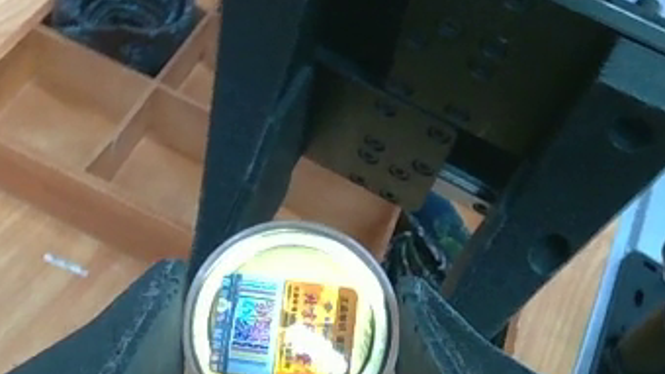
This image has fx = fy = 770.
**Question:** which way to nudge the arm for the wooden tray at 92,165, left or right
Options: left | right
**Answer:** left

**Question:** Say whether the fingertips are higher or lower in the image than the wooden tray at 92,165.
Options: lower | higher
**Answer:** lower

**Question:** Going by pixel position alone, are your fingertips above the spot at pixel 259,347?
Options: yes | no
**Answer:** yes

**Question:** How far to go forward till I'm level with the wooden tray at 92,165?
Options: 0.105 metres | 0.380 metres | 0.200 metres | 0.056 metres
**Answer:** 0.200 metres

